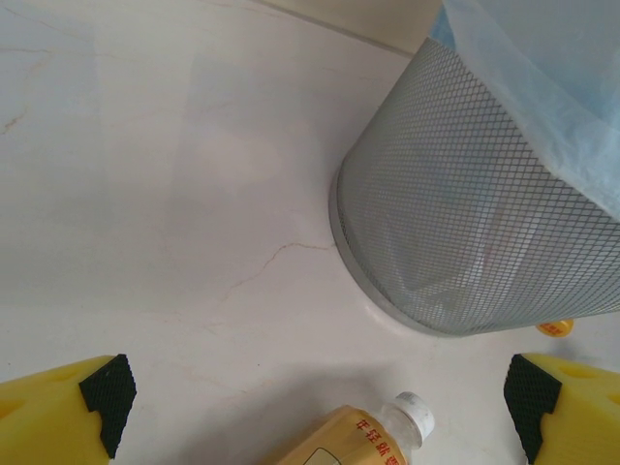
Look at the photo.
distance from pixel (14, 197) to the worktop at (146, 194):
80 mm
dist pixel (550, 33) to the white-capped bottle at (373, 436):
205 mm
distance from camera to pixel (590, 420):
67 mm
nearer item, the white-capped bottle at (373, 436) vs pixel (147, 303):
The white-capped bottle at (373, 436)
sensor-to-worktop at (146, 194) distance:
279 mm
